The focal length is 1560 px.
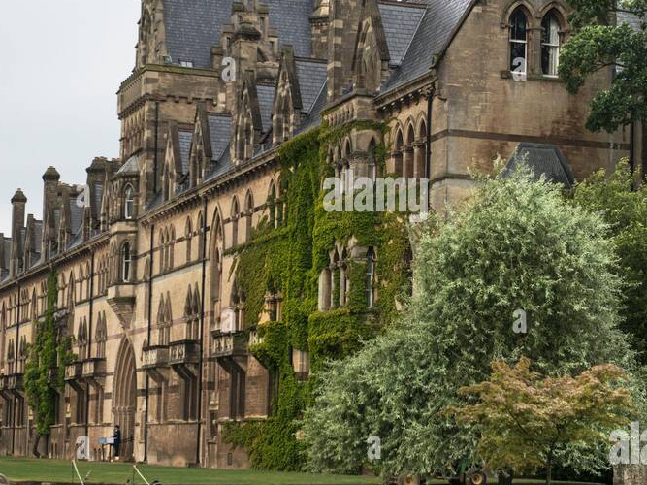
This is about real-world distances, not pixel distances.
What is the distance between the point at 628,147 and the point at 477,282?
16926 mm

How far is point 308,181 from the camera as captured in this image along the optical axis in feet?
172

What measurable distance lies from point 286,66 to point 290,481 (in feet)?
60.7

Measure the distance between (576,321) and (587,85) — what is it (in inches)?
643

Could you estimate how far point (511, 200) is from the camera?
3201 centimetres

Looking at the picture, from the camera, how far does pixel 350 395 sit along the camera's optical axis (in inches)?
1261

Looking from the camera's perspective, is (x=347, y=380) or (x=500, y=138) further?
(x=500, y=138)

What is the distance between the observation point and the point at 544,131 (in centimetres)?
4509

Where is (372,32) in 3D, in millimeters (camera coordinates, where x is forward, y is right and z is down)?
(48974, 1526, -6604)

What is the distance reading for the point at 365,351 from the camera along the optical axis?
108ft

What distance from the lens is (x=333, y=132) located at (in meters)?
49.7

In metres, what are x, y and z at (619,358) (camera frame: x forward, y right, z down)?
(31.51, 6.01, 2.36)

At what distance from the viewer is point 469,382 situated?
30656mm

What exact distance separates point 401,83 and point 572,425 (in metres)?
21.9

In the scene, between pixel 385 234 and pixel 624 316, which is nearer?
pixel 624 316

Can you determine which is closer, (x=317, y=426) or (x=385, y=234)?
(x=317, y=426)

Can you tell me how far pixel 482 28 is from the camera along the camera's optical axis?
44.8m

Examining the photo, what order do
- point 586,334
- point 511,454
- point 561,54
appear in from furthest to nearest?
point 561,54 → point 586,334 → point 511,454

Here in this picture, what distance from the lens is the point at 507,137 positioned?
146ft

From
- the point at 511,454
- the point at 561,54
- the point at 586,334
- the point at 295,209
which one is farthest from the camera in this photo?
the point at 295,209

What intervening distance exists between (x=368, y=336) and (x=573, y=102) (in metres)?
9.26

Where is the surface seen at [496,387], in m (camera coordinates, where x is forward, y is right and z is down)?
(26.17, 2.91, 2.44)

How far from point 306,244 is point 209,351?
487 inches
